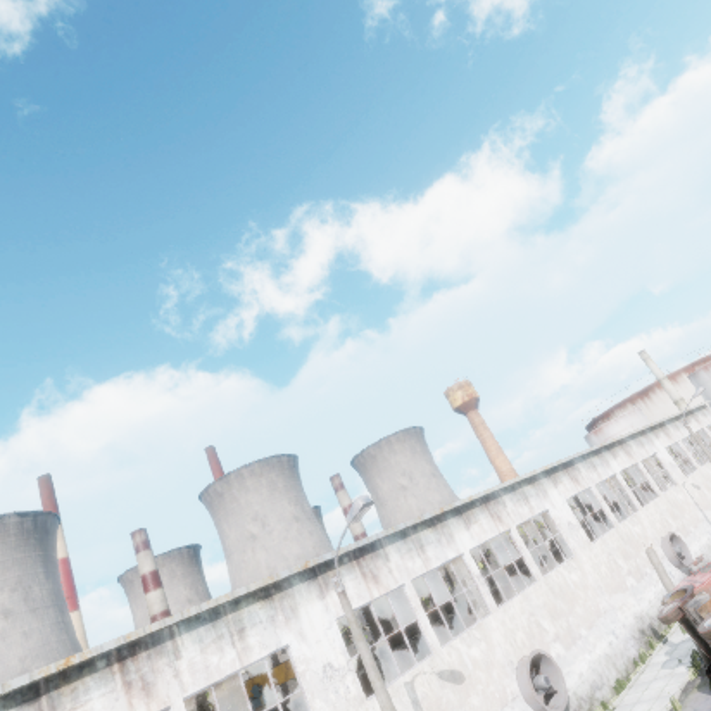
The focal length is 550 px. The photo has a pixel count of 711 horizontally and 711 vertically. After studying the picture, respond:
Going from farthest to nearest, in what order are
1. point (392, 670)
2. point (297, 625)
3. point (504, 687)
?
1. point (392, 670)
2. point (504, 687)
3. point (297, 625)

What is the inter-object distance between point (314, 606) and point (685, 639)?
20183mm

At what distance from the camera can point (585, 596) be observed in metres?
28.7

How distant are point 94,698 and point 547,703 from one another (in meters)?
17.9

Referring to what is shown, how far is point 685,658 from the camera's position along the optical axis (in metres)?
25.7

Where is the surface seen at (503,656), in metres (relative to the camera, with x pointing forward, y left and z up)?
(23.39, -6.05, -12.32)

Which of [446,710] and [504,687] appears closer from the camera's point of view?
[446,710]

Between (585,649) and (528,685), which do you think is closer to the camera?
(528,685)

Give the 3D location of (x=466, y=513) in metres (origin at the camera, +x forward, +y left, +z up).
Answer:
(27.02, -5.36, -7.60)

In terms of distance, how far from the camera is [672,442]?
153 feet

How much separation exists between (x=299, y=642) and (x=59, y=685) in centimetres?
712

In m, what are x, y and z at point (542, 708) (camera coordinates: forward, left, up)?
(22.46, -7.33, -13.78)

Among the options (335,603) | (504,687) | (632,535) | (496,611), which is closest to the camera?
(335,603)

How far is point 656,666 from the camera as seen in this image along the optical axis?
26.6 metres

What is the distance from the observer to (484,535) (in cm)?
2683

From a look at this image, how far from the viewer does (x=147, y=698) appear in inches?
611

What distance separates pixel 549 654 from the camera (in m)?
24.0

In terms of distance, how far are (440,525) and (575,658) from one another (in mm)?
8453

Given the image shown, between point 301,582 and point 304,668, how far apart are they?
2620 mm

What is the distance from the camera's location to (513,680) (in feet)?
75.5

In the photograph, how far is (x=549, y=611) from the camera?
26.5 m

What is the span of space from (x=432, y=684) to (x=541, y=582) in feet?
29.5
